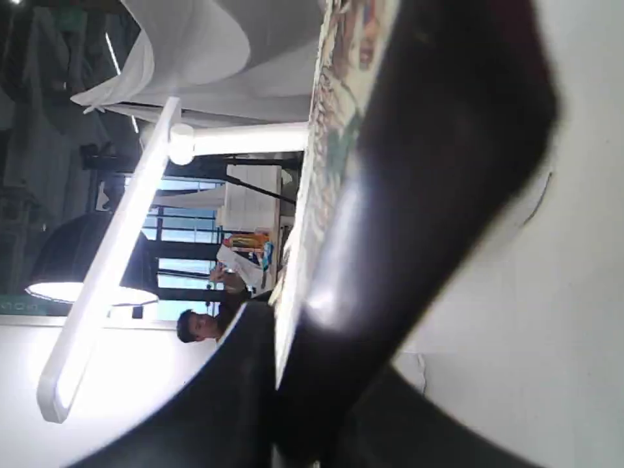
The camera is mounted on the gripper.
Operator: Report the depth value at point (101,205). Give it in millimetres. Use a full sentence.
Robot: From the viewpoint of this photo, point (101,205) is 3089 millimetres away.
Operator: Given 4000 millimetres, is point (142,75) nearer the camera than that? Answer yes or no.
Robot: Yes.
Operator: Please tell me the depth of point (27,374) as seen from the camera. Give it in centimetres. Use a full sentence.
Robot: Looking through the camera, point (27,374) is about 309.7 centimetres away.
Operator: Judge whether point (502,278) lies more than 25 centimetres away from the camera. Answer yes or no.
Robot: Yes.
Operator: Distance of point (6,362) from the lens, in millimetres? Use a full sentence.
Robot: The depth of point (6,362) is 3098 millimetres.
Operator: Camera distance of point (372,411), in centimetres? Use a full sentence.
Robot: The z-distance from the camera to point (372,411) is 7.7 centimetres.
